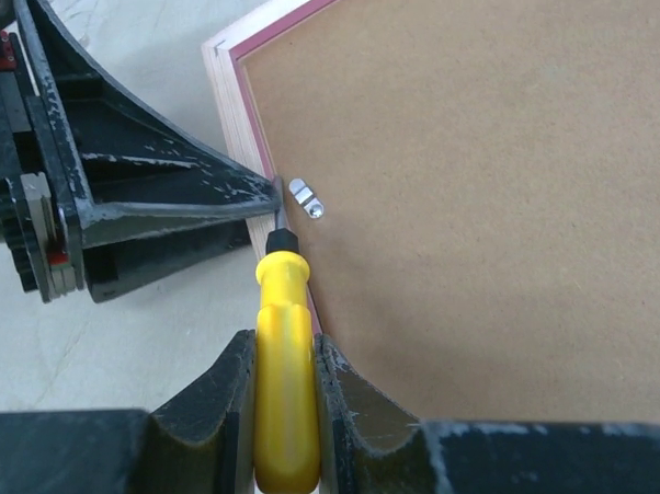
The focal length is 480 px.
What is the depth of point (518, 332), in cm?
17.5
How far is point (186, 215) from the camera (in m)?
0.176
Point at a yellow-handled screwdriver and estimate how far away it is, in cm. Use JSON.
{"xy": [287, 451], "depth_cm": 10.6}
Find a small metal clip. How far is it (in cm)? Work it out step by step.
Location: (300, 191)
Opposite edges: (292, 181), (321, 216)
Span in the image = sqrt((321 - 292)**2 + (216 - 181)**2) = 45 px
Physical span ~ 2.2 cm
Depth = focal length * physical span / span in the image = 480 * 2.2 / 45 = 23.5 cm
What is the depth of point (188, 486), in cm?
4.8
